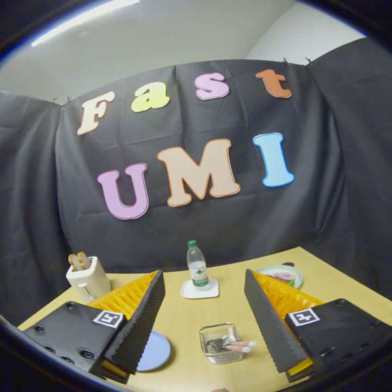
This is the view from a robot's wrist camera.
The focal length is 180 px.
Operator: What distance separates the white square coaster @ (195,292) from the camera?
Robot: The depth is 55.3 centimeters.
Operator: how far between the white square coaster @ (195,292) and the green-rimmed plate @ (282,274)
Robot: 32.0 centimeters
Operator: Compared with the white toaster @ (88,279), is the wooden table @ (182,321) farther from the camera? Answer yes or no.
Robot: no
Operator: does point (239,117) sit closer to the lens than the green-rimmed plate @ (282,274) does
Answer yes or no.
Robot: no
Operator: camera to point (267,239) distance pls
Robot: Its depth is about 79.7 centimeters.
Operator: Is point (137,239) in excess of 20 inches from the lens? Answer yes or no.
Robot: yes
